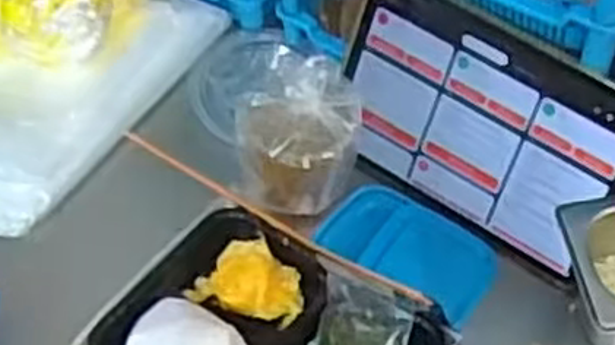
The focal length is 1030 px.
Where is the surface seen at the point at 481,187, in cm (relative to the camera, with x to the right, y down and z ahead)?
(14.0, 1.2, 82.4)

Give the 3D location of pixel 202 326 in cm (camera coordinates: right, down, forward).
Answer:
(-7.4, 10.9, 74.2)

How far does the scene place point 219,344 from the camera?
73.2 centimetres

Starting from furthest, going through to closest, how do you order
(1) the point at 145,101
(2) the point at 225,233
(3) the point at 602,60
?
1. (1) the point at 145,101
2. (2) the point at 225,233
3. (3) the point at 602,60

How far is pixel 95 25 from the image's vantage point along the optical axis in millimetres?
881

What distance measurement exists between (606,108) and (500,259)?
0.16m

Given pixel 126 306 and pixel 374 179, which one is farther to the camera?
pixel 374 179

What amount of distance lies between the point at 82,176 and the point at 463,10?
0.34 m

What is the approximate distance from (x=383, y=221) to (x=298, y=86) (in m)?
0.13

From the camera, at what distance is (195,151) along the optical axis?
954 mm

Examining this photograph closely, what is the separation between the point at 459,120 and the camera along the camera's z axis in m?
0.82

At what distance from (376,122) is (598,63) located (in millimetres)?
192

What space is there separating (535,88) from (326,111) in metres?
0.16

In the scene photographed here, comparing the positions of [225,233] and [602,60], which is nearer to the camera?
[602,60]

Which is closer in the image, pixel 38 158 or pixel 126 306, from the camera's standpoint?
pixel 126 306

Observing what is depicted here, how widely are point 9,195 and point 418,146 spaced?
0.33 metres

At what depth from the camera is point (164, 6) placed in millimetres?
944

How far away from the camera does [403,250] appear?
80.8 centimetres

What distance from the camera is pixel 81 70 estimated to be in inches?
35.53

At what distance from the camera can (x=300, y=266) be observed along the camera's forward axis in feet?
2.62

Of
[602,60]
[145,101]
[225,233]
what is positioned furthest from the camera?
[145,101]

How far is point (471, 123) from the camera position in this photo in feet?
2.67

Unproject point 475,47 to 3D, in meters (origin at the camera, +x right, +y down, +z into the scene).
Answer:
(0.129, -0.096, 0.793)
